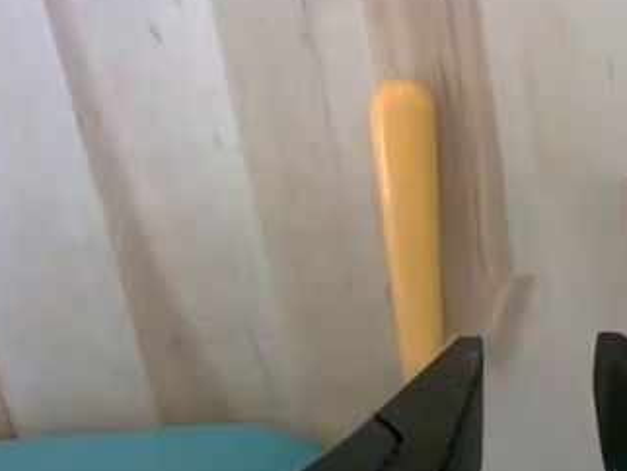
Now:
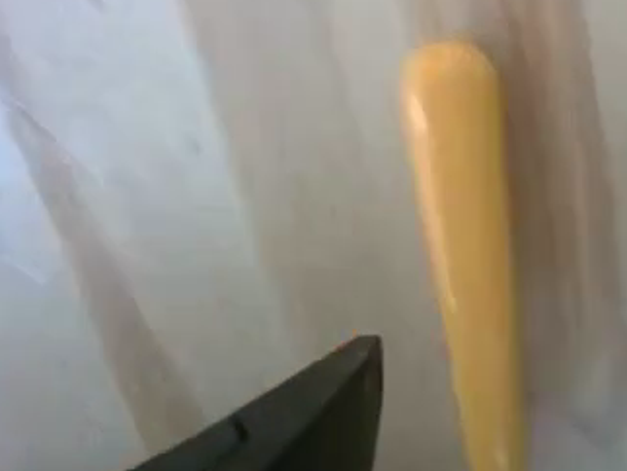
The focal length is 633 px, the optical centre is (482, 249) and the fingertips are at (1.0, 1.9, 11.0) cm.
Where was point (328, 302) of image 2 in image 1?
[305, 256]
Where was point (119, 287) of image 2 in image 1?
[144, 243]
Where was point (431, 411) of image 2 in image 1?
[373, 337]
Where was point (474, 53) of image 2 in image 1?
[420, 89]
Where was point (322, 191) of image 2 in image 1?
[307, 176]
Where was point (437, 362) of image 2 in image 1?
[380, 299]
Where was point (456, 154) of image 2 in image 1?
[405, 154]
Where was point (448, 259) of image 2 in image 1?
[396, 234]
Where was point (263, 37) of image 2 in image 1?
[276, 70]
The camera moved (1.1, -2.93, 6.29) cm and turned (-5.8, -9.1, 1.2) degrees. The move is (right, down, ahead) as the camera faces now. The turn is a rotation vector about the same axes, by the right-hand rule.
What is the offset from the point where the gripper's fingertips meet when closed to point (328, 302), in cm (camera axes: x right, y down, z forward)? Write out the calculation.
In image 1: (305, 256)
Lens distortion: small
Corrected for the turn = (305, 256) rotated by (5.8, 9.1, -1.2) degrees = (409, 195)
Parallax in y = 195 - 302 = -107 px
Pixels from centre = 195 - 249 = -54 px
Depth = (focal length * move down - pixels from centre * move ahead) / parallax = (633 * (-2.93) - (-54) * 6.29) / (-107) = (-1854.69 - (-339.66)) / (-107) = -1515.03 / (-107) = 14.2 cm
Right of the camera = (x - centre x) * depth / focal length = (328 - 482) * 14.2 / 633 = -3.5 cm
Down from the camera = (y - centre y) * depth / focal length = (302 - 249) * 14.2 / 633 = 1.2 cm
From the fingertips = (right, down, depth) - fingertips = (-3.5, 1.2, 14.2) - (1.0, 1.9, 11.0) = (-4.5, -0.7, 3.2) cm
Would closing now pinch that exact spot? no
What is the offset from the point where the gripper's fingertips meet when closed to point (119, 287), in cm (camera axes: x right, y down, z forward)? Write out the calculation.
In image 1: (144, 243)
Lens distortion: small
Corrected for the turn = (144, 243) rotated by (5.8, 9.1, -1.2) degrees = (262, 187)
Parallax in x = 262 - 119 = 143 px
Pixels from centre = 262 - 482 = -220 px
Depth = (focal length * move right - pixels from centre * move ahead) / parallax = (633 * 1.1 - (-220) * 6.29) / 143 = (696.3 - (-1383.8)) / 143 = 2080.1 / 143 = 14.5 cm
Right of the camera = (x - centre x) * depth / focal length = (119 - 482) * 14.5 / 633 = -8.3 cm
Down from the camera = (y - centre y) * depth / focal length = (287 - 249) * 14.5 / 633 = 0.9 cm
From the fingertips = (right, down, depth) - fingertips = (-8.3, 0.9, 14.5) - (1.0, 1.9, 11.0) = (-9.3, -1.0, 3.5) cm
Would closing now pinch that exact spot? no
